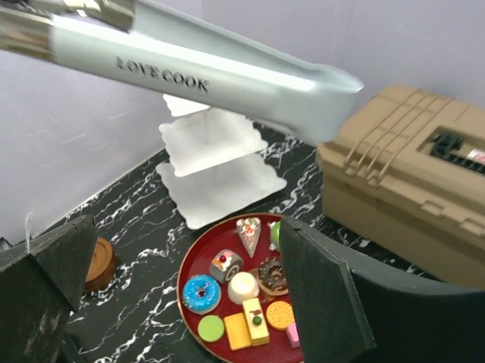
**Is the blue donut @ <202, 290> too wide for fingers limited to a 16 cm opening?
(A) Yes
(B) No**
(B)

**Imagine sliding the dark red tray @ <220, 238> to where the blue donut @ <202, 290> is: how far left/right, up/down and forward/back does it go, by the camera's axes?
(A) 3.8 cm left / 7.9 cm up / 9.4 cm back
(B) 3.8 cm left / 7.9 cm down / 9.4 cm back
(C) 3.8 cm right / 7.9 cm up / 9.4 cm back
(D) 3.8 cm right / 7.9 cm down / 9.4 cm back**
(B)

